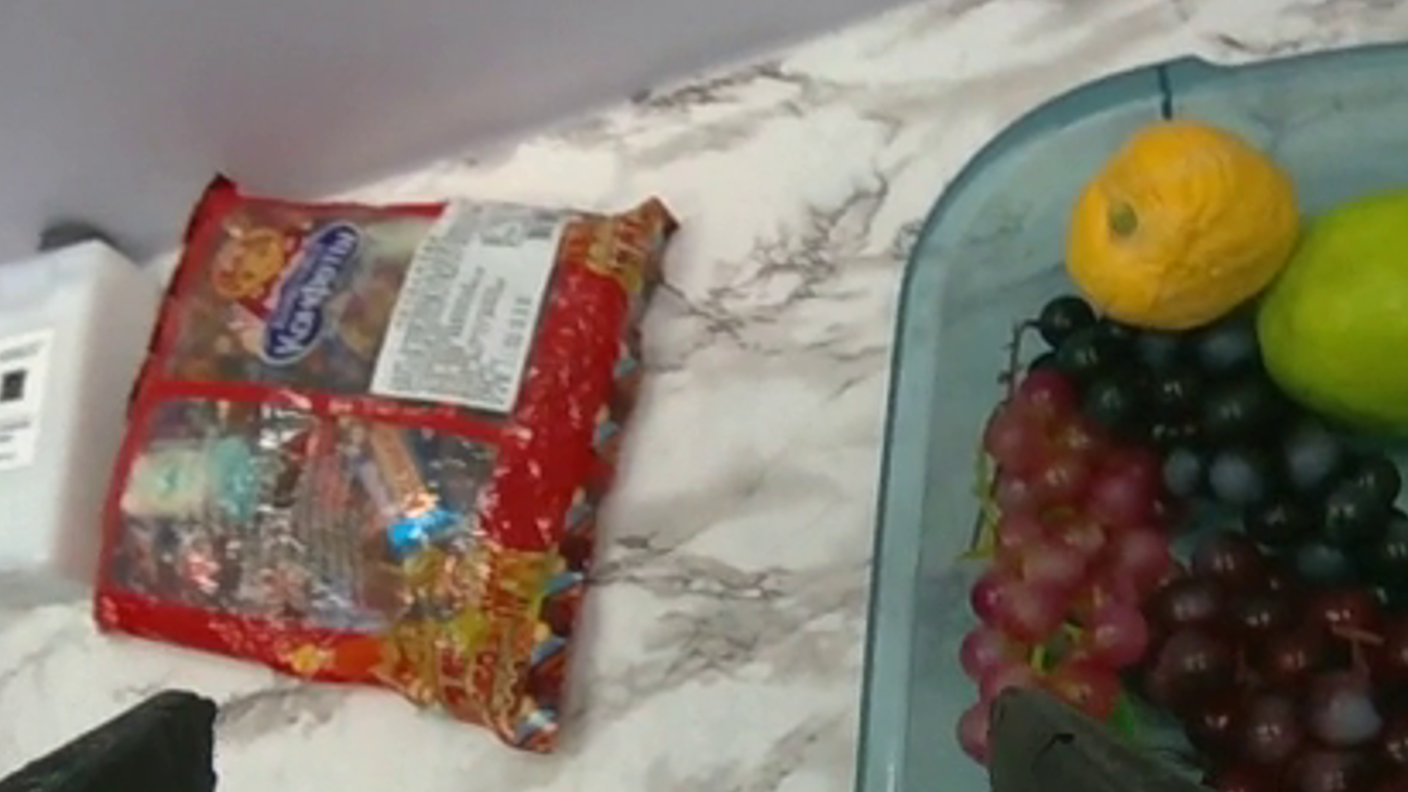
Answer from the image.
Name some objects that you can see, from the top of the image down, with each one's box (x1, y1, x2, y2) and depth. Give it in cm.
- red snack bag: [96, 178, 675, 751]; 52.8 cm
- red grape bunch: [959, 370, 1175, 761]; 40.3 cm

